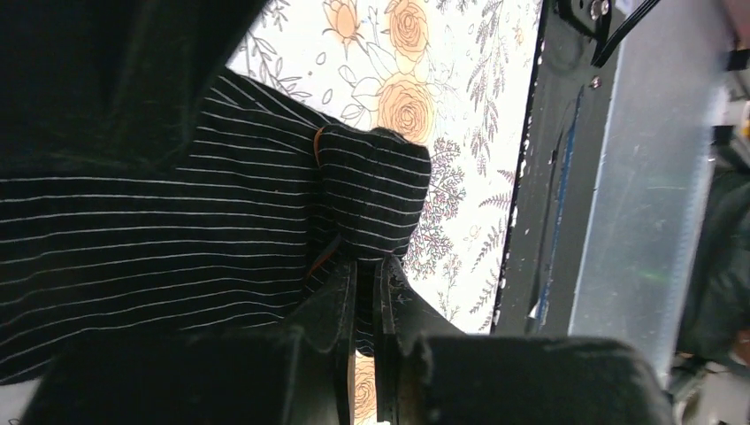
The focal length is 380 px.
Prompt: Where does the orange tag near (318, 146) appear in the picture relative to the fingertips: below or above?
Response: In the picture, the orange tag near (318, 146) is above the fingertips.

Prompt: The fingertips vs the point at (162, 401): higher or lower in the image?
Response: The fingertips are higher in the image.

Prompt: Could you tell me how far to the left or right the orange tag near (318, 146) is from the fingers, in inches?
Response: From here, 0.8 in to the left.

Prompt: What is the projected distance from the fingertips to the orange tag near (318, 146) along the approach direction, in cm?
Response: The orange tag near (318, 146) is 3.2 cm ahead.

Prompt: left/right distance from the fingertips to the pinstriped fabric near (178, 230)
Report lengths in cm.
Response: Maybe 6.3 cm to the left.

